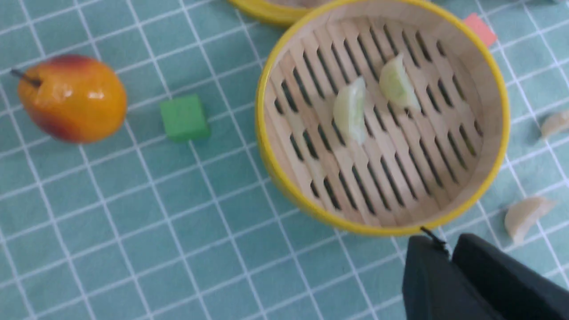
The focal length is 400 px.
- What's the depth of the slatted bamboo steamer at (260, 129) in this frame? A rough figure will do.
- Approx. 33 cm
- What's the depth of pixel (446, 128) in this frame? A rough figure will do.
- Approx. 37 cm
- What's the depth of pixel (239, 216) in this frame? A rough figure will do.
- Approx. 38 cm
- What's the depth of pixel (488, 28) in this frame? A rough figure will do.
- Approx. 38 cm
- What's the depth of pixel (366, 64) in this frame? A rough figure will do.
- Approx. 37 cm
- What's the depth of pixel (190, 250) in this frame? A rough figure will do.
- Approx. 37 cm
